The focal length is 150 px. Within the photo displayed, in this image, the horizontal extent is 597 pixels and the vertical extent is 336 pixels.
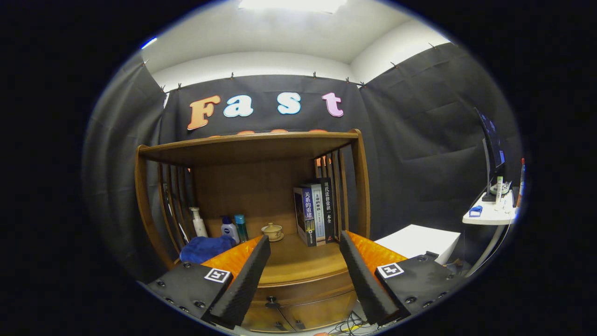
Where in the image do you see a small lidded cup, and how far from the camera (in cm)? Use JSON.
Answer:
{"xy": [273, 231], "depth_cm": 50.8}

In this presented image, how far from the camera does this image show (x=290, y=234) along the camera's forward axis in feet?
1.98

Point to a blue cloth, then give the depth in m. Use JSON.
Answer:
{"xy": [204, 248], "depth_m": 0.335}

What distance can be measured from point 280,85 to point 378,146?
4.018 ft

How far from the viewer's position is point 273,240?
513mm

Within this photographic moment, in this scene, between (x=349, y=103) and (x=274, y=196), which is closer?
(x=274, y=196)

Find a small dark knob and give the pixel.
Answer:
[272,303]

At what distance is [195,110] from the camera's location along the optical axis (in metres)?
0.99

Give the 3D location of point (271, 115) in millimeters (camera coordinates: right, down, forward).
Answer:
(-278, -599, 1233)

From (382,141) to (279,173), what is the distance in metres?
1.14

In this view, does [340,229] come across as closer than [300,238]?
Yes

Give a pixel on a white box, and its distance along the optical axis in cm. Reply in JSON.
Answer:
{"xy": [419, 242], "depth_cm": 48.4}

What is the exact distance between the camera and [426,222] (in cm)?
79.1

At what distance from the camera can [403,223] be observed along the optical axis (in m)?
1.00

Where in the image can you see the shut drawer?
[298,291]

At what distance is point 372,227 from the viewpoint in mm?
1252

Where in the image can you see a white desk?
(490, 215)

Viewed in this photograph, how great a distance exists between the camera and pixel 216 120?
1.06 m

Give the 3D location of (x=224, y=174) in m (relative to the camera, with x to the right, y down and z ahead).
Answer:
(-0.319, 0.001, 0.559)

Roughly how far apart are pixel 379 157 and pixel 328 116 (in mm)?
687

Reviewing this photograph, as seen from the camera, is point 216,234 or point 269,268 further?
point 216,234

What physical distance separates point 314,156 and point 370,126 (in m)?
1.23

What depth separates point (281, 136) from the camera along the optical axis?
0.963 ft
